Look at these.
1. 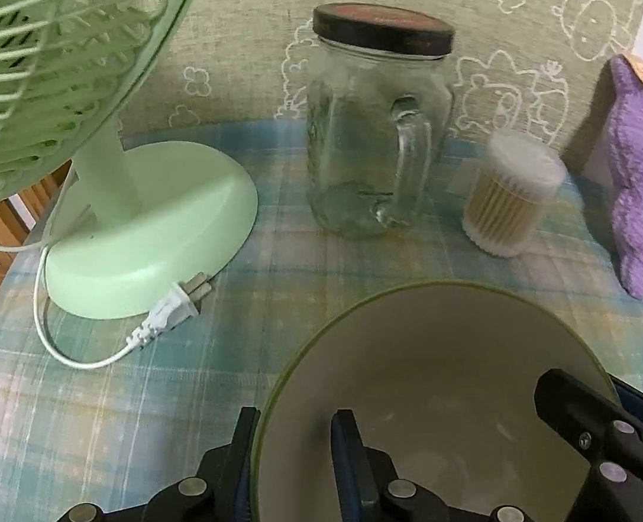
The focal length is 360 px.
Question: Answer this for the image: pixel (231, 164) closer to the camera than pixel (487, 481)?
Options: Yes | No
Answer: No

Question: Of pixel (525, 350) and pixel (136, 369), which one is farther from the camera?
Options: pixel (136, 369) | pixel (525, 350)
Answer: pixel (136, 369)

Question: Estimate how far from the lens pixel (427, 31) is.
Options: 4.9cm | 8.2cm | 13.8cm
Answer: 13.8cm

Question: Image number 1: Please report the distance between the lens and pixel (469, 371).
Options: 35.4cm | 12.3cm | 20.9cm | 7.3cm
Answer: 12.3cm

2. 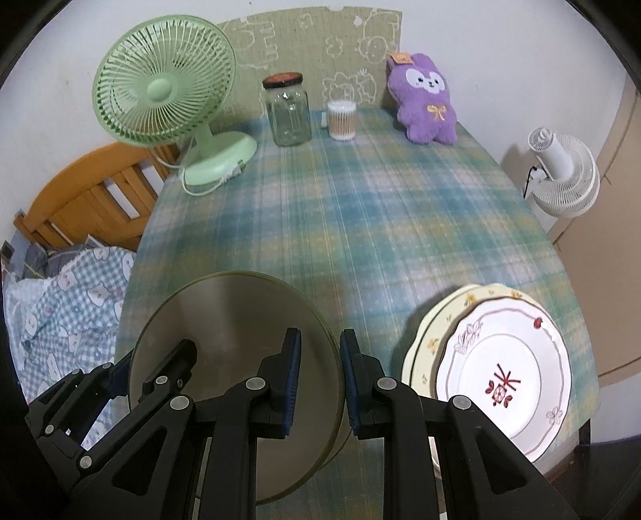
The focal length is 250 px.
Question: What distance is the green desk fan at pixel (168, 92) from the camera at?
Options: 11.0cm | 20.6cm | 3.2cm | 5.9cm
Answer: 20.6cm

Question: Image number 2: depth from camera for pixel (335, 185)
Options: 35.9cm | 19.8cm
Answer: 35.9cm

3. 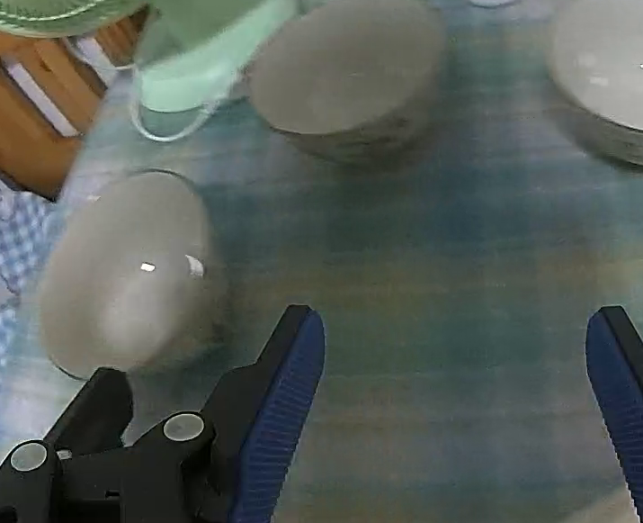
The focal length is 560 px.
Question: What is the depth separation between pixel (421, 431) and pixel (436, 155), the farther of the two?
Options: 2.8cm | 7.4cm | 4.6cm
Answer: 7.4cm

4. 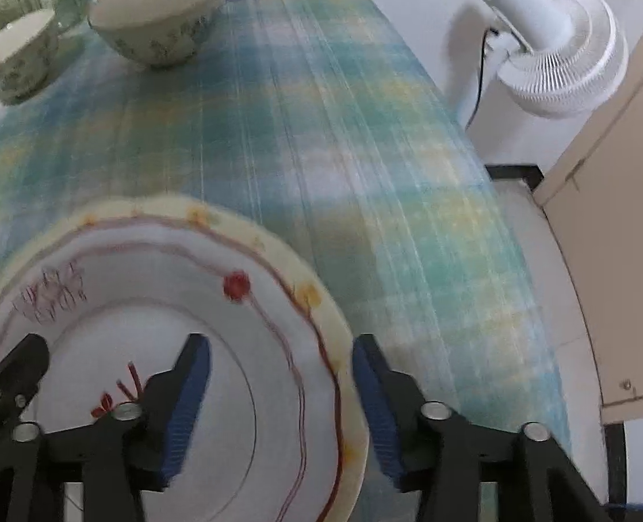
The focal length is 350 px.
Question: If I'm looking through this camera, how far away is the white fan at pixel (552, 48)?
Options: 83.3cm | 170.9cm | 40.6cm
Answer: 40.6cm

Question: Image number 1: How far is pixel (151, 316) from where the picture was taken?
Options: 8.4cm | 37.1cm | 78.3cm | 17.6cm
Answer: 17.6cm

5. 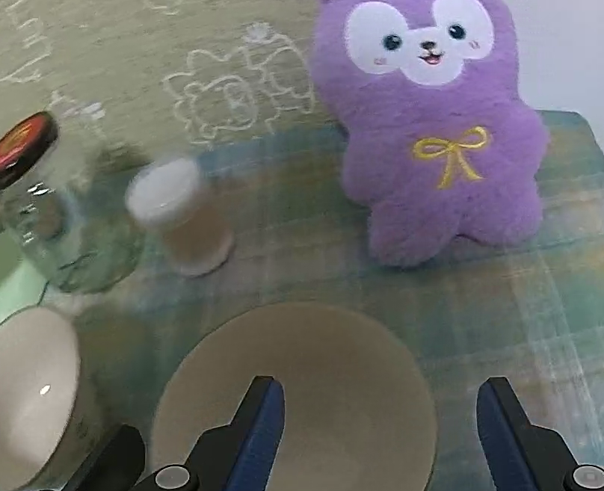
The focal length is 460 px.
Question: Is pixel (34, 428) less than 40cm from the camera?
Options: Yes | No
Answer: Yes

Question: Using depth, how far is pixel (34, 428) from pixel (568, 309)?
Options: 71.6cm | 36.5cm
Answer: 36.5cm

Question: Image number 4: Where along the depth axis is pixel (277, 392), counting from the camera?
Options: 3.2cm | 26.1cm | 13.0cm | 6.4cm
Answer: 13.0cm

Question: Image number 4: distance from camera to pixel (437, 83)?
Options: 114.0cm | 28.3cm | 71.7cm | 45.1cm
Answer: 71.7cm

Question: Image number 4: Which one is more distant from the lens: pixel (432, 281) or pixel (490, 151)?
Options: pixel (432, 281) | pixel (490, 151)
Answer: pixel (490, 151)

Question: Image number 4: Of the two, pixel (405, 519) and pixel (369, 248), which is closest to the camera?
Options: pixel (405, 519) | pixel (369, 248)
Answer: pixel (405, 519)

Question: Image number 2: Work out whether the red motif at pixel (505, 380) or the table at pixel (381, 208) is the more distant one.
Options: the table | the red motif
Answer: the table

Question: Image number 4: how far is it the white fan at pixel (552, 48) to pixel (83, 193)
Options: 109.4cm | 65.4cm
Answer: 65.4cm

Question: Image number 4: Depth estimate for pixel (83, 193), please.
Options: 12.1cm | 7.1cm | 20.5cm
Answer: 20.5cm

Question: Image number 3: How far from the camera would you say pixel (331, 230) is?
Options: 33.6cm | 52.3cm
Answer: 33.6cm

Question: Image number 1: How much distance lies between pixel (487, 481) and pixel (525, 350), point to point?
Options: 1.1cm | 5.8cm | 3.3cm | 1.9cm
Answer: 5.8cm

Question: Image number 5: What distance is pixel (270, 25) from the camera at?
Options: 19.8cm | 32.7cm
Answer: 32.7cm

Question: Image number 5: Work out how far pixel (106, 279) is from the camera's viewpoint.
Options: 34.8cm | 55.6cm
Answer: 34.8cm

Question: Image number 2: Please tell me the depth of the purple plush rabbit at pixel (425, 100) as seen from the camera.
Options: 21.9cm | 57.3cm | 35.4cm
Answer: 35.4cm

